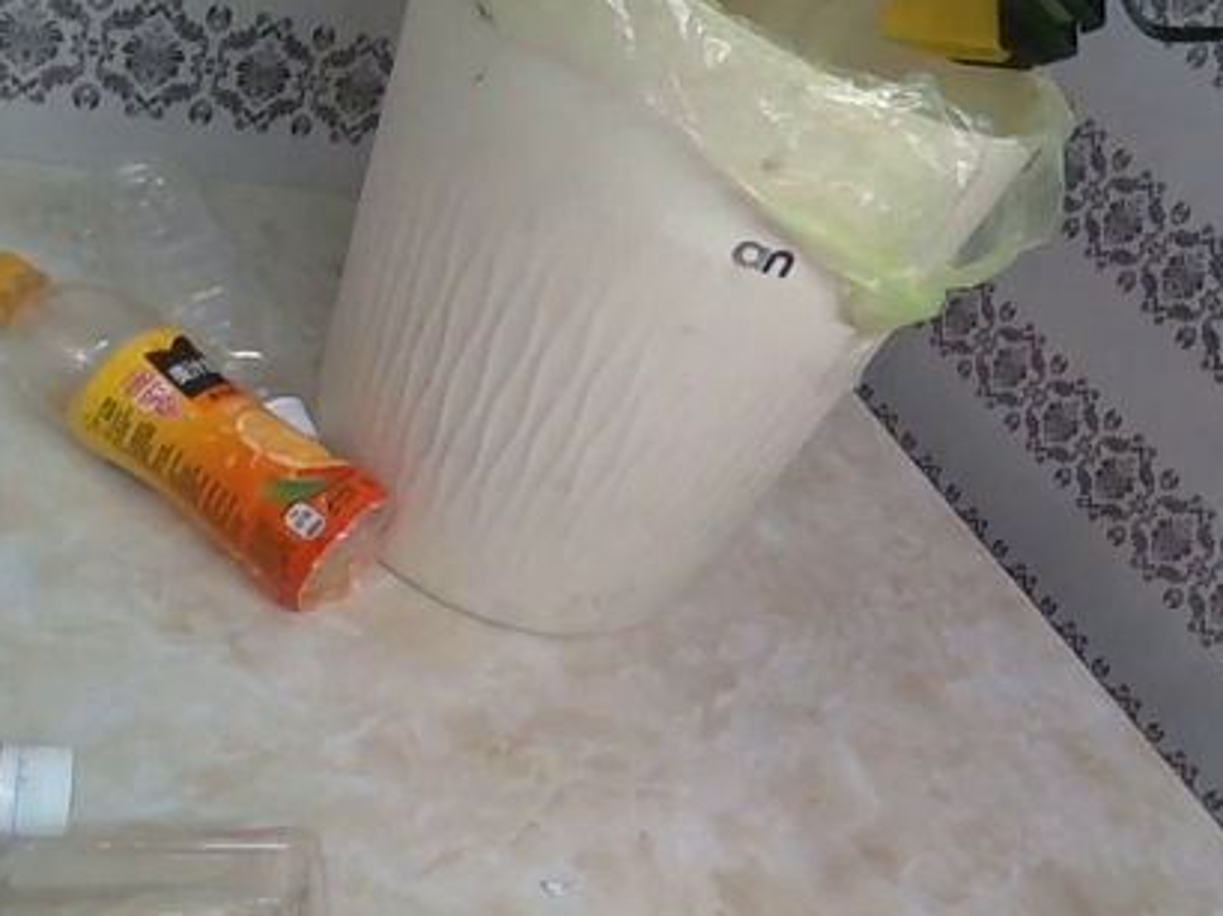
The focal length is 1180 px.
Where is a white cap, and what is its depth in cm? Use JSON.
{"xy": [34, 774], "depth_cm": 35.9}
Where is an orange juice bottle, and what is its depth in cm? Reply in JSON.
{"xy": [299, 517], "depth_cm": 47.3}
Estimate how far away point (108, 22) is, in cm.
60.0
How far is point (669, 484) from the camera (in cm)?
49.7
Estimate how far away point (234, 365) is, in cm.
53.7
